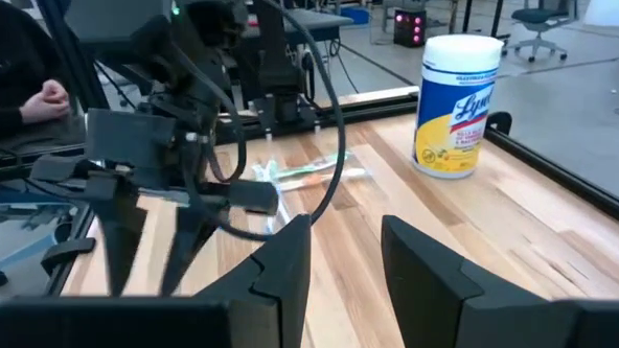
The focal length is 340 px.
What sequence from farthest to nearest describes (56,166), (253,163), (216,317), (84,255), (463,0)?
(463,0)
(253,163)
(84,255)
(56,166)
(216,317)

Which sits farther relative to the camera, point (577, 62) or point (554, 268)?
point (577, 62)

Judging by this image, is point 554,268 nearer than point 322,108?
Yes

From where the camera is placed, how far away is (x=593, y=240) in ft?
1.406

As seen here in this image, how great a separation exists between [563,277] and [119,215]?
1.513 feet

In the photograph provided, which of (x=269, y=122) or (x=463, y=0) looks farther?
(x=463, y=0)

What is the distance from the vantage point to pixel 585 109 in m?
2.968

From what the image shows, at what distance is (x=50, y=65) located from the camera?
4.554ft

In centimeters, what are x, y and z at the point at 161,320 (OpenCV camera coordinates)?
(-1.5, 1.5, 3.5)

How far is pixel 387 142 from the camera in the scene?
69.3cm

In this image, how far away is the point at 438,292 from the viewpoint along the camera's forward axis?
65 mm

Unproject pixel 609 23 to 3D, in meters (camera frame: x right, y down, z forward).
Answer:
(4.367, -2.196, 4.842)

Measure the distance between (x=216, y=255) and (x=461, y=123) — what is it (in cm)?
40.1

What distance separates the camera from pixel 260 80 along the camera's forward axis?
2.208ft

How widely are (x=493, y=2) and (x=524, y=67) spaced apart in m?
1.612

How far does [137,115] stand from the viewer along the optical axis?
208mm

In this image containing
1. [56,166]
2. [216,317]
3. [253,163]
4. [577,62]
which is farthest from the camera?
[577,62]

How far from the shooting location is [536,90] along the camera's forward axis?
3404 mm

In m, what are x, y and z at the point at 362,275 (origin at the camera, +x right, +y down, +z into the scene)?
(0.063, 0.121, 0.407)

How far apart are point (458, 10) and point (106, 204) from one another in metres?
6.280

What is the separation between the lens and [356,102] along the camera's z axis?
0.836 m

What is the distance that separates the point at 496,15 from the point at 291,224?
5782 millimetres

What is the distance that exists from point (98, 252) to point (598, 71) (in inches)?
197.67
